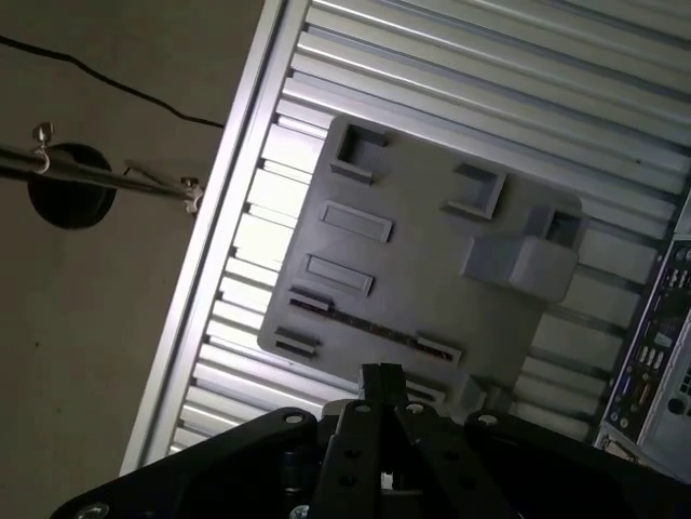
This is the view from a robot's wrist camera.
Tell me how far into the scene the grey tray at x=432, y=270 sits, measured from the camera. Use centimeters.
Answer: 35.0cm
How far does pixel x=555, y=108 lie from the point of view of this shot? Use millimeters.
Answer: 347mm
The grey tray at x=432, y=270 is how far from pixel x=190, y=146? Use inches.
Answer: 39.1in
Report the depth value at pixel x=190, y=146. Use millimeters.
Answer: 1149mm
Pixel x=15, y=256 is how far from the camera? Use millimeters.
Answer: 1180mm
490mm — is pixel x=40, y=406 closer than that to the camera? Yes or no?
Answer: no
